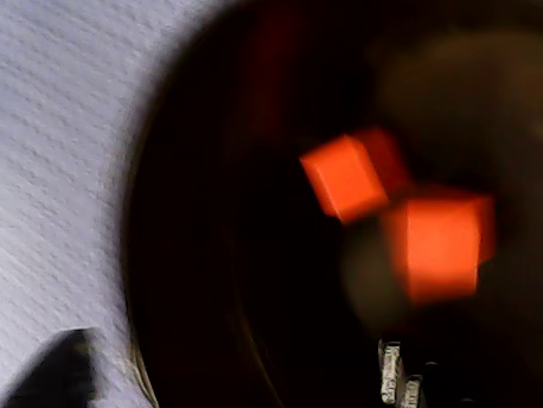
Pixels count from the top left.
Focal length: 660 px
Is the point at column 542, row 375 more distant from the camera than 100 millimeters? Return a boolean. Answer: True
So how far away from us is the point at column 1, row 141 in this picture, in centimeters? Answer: About 28.6 centimeters.
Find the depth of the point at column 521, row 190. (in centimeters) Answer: About 17.7 centimeters.
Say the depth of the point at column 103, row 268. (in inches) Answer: About 10.6 inches.
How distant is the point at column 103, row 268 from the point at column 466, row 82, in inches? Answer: About 6.6 inches.
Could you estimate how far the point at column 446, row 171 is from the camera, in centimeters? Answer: About 18.7 centimeters.
